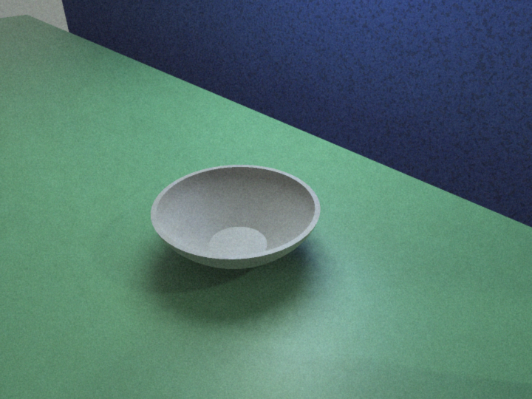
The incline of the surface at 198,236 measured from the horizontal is 36 deg.
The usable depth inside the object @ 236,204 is 4 cm.
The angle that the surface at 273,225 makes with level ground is 37 deg.
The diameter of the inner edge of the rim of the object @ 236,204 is 13 cm.
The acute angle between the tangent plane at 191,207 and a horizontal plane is 45 deg.
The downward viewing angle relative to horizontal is 33 deg.
